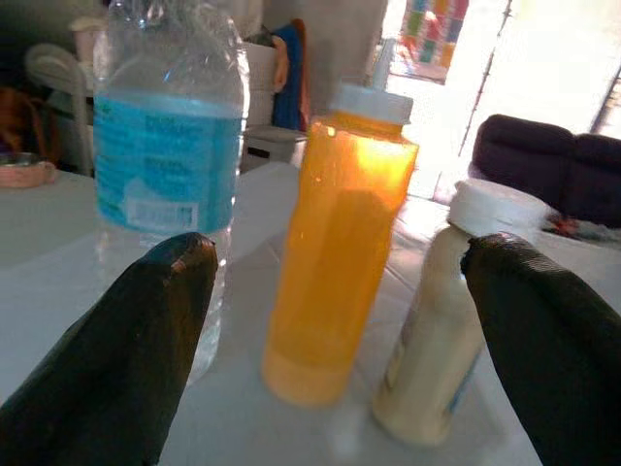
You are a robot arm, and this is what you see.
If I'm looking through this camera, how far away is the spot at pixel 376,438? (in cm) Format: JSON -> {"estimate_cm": 19.5}
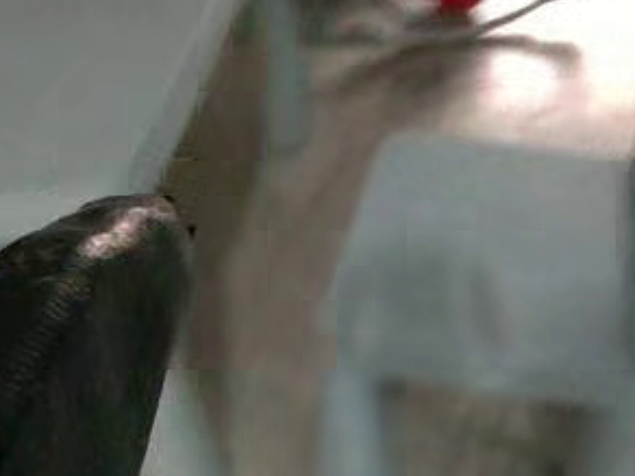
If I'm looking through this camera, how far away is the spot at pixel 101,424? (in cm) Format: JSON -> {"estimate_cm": 8.1}
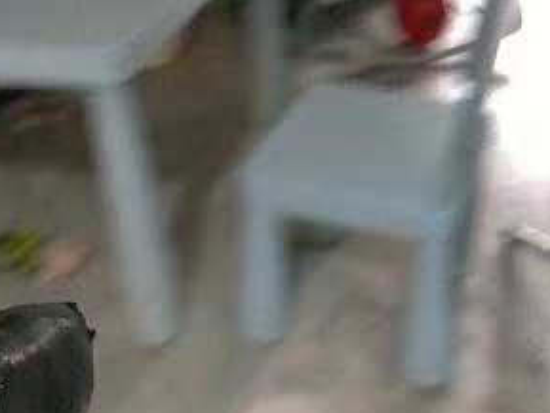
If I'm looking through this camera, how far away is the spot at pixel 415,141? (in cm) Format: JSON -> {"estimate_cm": 104.3}
